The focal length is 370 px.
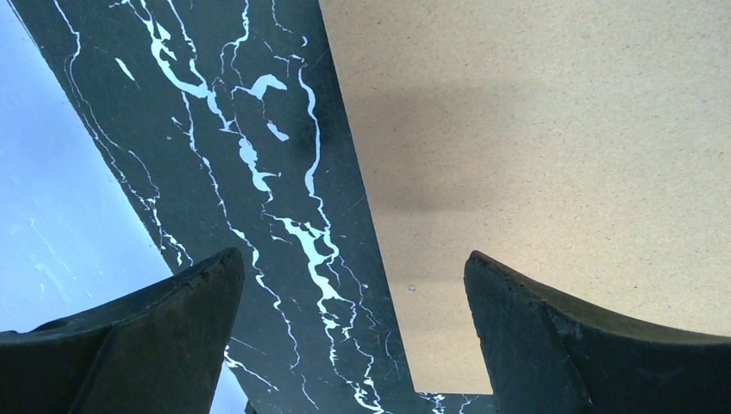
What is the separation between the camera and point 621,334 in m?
0.065

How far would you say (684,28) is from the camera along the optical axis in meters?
0.123

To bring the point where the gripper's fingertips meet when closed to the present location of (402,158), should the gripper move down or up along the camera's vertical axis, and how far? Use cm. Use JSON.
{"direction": "up", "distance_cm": 4.1}

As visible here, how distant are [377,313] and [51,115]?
20.0cm

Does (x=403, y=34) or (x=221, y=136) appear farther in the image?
(x=221, y=136)

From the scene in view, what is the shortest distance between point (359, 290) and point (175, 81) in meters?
0.142

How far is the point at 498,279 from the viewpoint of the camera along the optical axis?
0.369 ft

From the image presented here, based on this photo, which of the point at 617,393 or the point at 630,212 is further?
the point at 630,212

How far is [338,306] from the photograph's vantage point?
9.07 inches

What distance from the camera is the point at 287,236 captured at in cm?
20.2

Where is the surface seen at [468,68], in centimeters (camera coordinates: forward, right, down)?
(14.0, 4.1, -5.3)

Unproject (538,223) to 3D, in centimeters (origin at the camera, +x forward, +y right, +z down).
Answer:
(17.5, 8.5, 0.6)

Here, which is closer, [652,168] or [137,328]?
[137,328]

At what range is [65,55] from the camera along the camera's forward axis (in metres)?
0.158

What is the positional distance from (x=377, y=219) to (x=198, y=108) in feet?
0.319

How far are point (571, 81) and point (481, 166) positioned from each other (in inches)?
1.81

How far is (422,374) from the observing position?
257mm

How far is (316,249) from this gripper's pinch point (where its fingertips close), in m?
0.059

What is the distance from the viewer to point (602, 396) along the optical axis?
0.066 meters

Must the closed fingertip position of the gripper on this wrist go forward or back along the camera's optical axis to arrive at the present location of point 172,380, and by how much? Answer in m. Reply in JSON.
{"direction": "back", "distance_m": 0.057}

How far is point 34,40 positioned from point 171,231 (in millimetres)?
105

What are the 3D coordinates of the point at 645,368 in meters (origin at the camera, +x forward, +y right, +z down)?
(0.055, 0.043, 0.024)

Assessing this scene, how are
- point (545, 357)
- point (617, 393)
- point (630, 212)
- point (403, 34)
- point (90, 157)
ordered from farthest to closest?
point (90, 157) > point (630, 212) > point (403, 34) > point (545, 357) > point (617, 393)

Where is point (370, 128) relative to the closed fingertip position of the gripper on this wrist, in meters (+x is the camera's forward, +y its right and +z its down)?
(0.010, 0.007, -0.053)

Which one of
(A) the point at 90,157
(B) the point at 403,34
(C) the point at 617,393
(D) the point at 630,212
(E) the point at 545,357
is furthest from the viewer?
(A) the point at 90,157

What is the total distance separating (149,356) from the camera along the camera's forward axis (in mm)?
82
